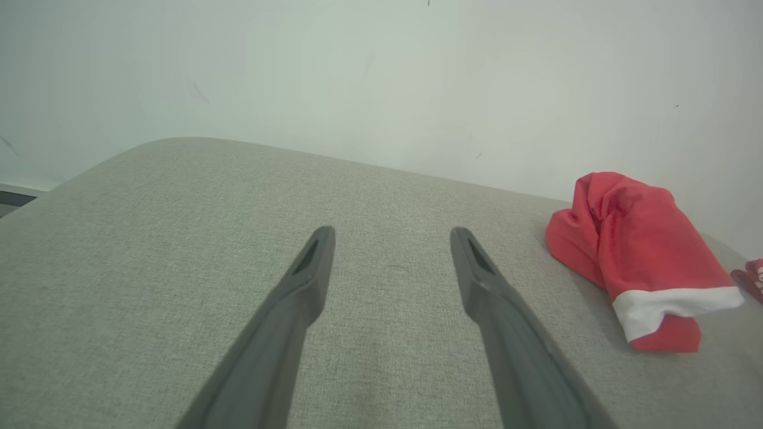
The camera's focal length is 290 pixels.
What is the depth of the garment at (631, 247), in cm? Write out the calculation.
Real size ≈ 15.6 cm
Opposite edges: (575, 183), (692, 316)
Apparent size = sqrt((692 - 575)^2 + (316 - 183)^2) = 177 px
Distance from the camera = focal length * real size / apparent size = 290 * 15.6 / 177 = 25.6 cm
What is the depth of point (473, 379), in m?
0.185
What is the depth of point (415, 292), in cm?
22.9
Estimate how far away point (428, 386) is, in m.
0.177
